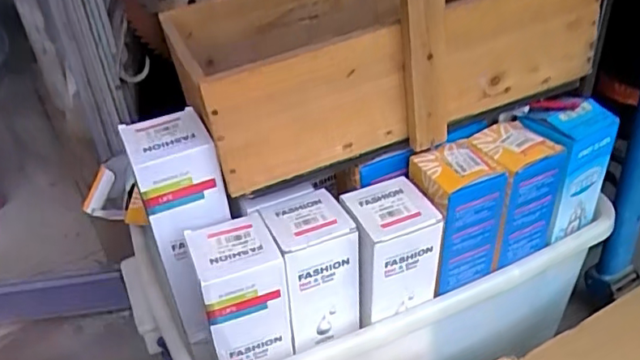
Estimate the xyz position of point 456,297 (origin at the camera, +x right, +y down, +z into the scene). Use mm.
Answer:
(149, 128, 622)

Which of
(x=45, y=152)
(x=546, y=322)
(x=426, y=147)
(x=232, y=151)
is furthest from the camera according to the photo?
(x=45, y=152)

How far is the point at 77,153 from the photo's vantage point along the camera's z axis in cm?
116.8

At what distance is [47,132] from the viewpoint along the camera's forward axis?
3.815 ft

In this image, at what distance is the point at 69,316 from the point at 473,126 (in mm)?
817

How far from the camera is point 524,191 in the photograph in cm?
59.1

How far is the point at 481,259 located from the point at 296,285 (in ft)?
0.70

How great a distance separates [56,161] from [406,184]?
914 millimetres

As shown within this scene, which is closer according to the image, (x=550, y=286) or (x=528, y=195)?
(x=528, y=195)

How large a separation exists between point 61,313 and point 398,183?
747 millimetres

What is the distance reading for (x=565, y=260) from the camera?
68.3 centimetres

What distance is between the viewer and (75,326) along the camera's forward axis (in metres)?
1.06

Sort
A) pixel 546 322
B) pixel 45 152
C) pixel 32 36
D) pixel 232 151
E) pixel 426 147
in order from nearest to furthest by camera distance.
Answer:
pixel 232 151, pixel 426 147, pixel 546 322, pixel 32 36, pixel 45 152

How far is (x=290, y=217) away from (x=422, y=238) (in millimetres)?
132

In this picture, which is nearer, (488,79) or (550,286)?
(488,79)

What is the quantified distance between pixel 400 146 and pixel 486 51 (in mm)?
128

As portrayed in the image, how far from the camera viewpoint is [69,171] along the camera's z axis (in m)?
1.23

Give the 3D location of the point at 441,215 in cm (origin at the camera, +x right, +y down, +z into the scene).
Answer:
(11.6, 3.4, 54.6)

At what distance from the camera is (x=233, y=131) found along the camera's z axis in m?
0.53

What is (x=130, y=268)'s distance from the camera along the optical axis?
2.385 feet

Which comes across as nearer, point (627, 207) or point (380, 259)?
point (380, 259)

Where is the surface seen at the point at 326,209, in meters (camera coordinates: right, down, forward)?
(0.006, 0.030, 0.578)

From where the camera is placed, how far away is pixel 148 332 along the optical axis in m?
0.65
